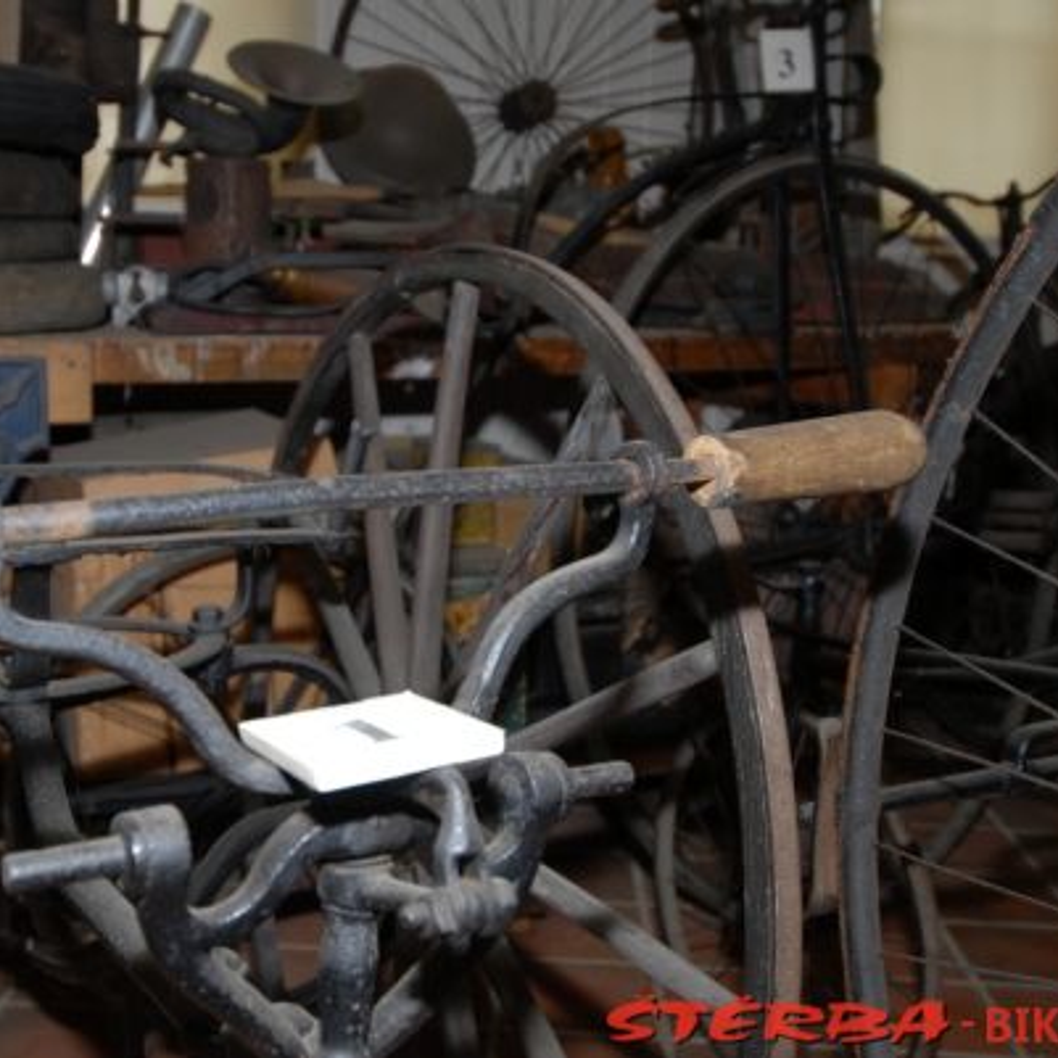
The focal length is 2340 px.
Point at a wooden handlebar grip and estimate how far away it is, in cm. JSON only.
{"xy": [808, 457], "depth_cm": 122.6}
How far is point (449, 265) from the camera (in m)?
1.631
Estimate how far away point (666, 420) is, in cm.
139.6
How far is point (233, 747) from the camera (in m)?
1.167
